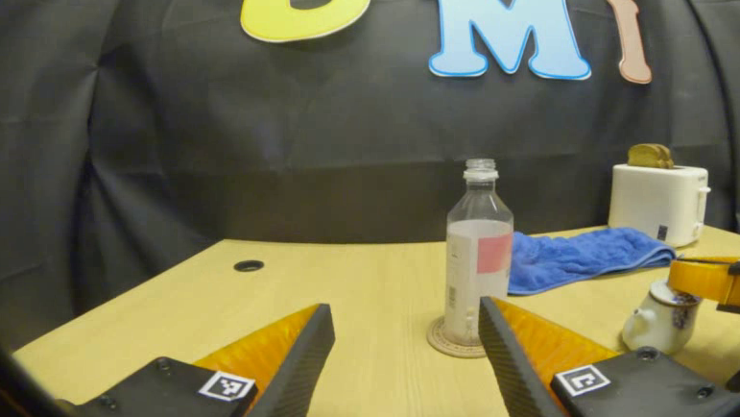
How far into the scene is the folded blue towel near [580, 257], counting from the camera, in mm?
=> ~401 mm
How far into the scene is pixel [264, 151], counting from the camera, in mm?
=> ~604 mm
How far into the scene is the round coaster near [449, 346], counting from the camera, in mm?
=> ~283 mm
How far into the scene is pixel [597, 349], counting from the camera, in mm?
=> ~74 mm
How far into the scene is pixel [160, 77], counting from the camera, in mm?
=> ~583 mm
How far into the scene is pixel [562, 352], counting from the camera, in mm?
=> ~79 mm
